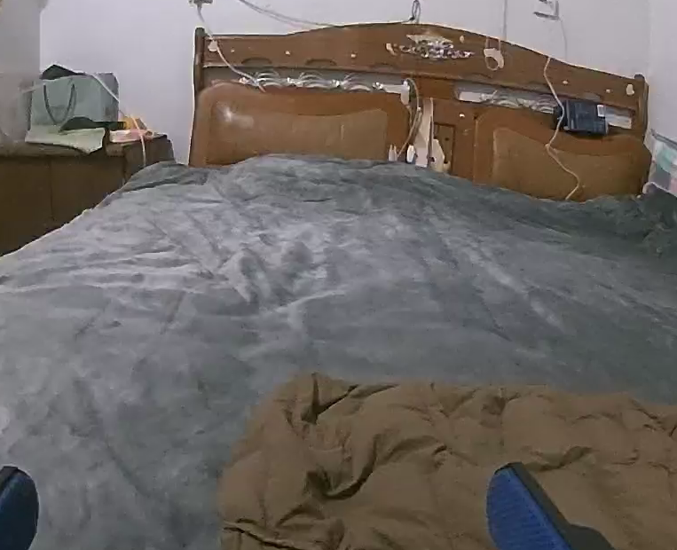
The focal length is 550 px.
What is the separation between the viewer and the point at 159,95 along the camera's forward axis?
205.2 cm

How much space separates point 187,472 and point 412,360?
1.150 feet

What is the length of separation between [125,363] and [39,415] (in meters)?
0.13

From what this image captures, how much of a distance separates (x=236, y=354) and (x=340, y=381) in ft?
0.75

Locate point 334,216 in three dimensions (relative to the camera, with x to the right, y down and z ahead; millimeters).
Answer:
(-7, -145, 1350)

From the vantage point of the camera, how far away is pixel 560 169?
6.195 ft

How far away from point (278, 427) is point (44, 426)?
0.822 ft

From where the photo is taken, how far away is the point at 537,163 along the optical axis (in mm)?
1901

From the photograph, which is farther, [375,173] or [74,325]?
[375,173]

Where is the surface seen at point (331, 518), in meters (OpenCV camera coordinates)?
(-0.001, 0.148, 0.313)

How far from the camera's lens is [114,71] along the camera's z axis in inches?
79.54

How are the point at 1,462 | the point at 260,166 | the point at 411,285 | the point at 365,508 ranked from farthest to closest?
the point at 260,166, the point at 411,285, the point at 1,462, the point at 365,508

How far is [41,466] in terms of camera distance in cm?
39.7

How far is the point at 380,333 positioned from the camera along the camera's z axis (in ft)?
2.50

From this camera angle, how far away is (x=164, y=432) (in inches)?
18.82

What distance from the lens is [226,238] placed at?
111.1 centimetres

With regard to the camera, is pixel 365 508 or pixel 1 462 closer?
pixel 365 508
